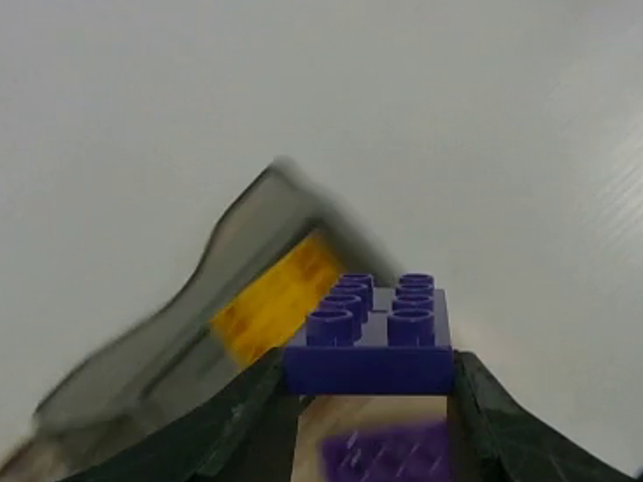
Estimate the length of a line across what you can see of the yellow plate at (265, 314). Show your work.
Physical size: about 6.7 cm
Edge pixels: (226, 346), (335, 256)
Size in the image = sqrt((335 - 226)^2 + (346 - 256)^2) = 141 px
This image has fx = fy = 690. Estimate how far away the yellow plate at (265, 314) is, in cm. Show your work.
Distance = focal length * physical size / size in the image = 690 * 6.7 / 141 = 32.8 cm
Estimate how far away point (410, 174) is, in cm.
33.0
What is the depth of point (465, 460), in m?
0.102
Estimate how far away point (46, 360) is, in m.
0.375
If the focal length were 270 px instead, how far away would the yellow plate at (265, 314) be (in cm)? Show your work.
Distance = focal length * physical size / size in the image = 270 * 6.7 / 141 = 12.8 cm
